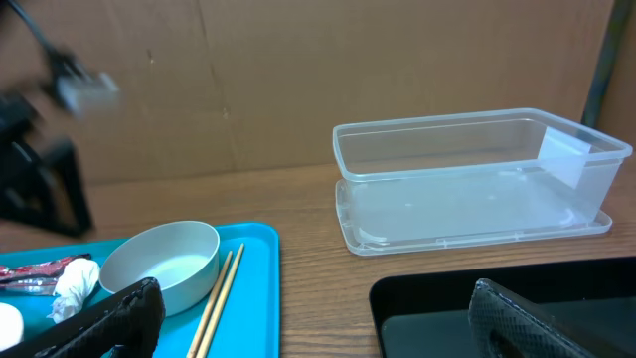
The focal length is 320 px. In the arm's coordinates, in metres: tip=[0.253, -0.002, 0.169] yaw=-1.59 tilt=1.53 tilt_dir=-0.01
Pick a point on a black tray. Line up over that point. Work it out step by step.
Black tray: at (583, 289)
Spot straight below the gripper: below the picture
Error right in the picture: about 0.233 m
Error up in the picture: about 0.152 m
Picture right, in the arm's axes = (cos(yaw), sin(yaw)) = (cos(-1.59), sin(-1.59)) = (-0.019, -1.000)
Picture up, in the arm's axes = (-sin(yaw), cos(yaw)) = (1.000, -0.019)
Move = error right * picture right + error up * picture up = 0.233 * (-0.019, -1.000) + 0.152 * (1.000, -0.019) = (0.148, -0.236) m
Goal = tip + move = (0.253, -0.002) + (0.148, -0.236) = (0.401, -0.238) m
Distance to move = sqrt(0.148^2 + (-0.236)^2) = 0.279 m
Lined up already (within 0.02 m)? 0.279 >= 0.02, so no
